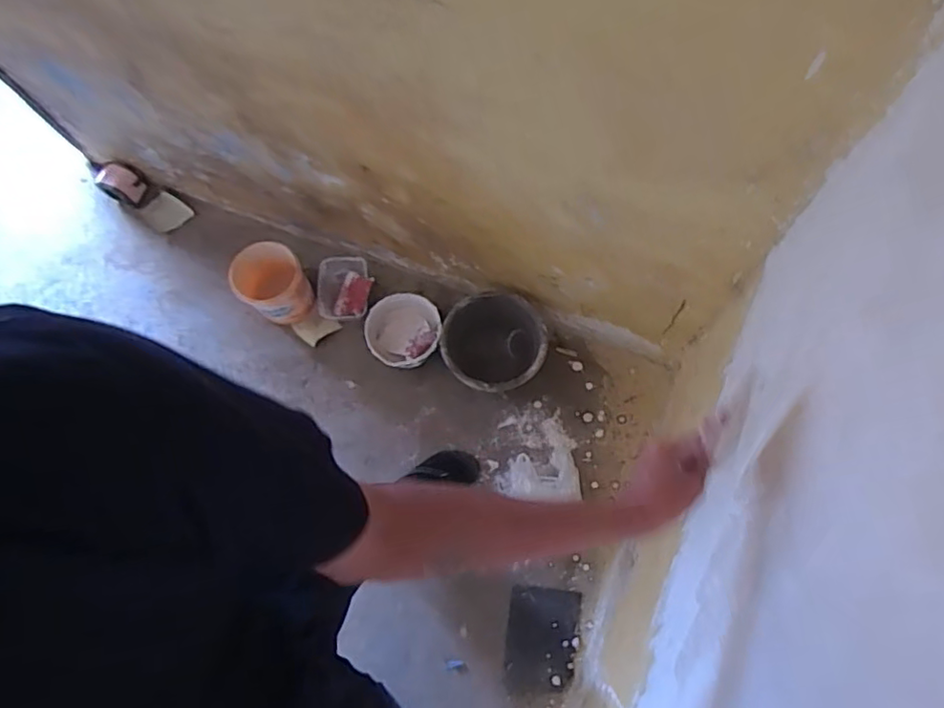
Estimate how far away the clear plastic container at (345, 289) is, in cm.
160.0
